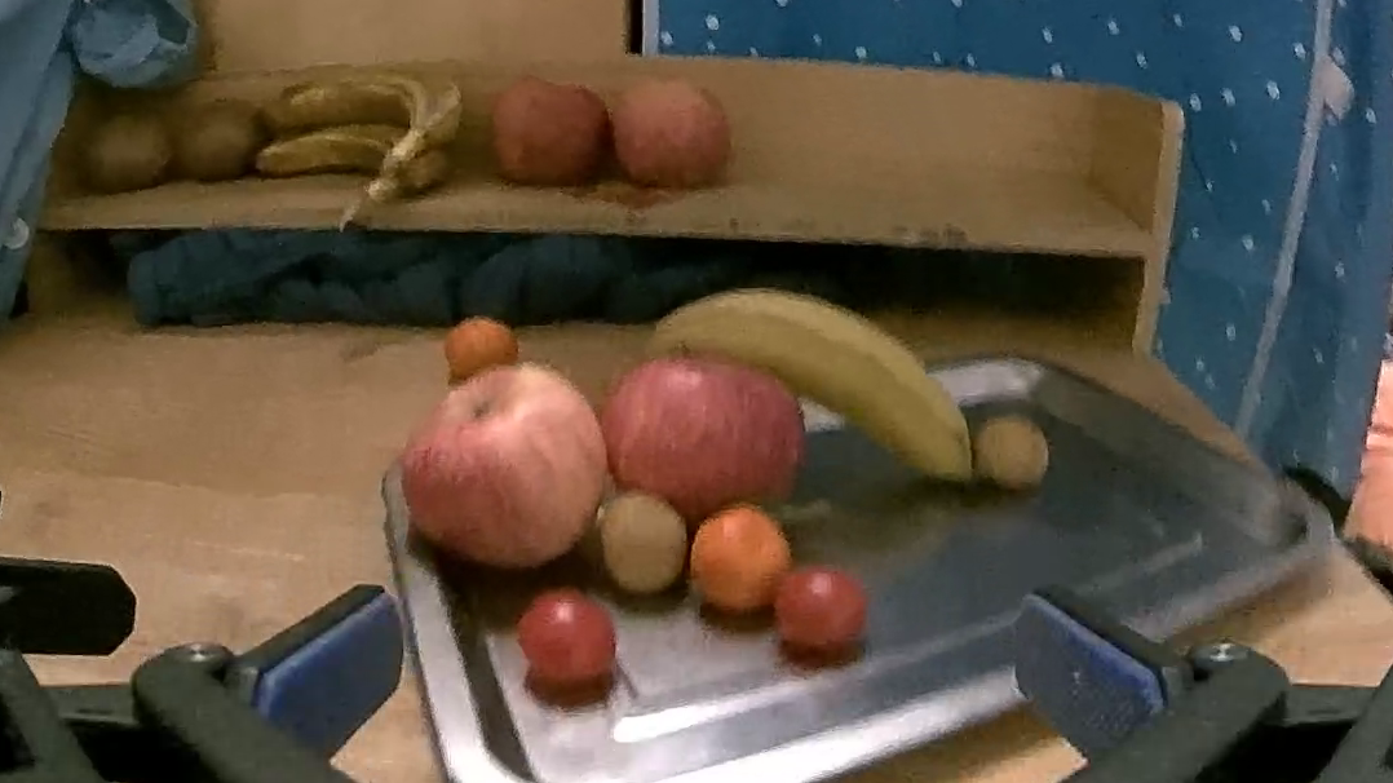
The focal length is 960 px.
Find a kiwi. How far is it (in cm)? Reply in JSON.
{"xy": [644, 542], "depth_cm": 27.9}
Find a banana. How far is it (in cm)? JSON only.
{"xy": [828, 374], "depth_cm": 33.4}
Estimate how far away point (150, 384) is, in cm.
42.2
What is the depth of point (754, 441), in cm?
29.9
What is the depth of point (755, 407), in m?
0.302
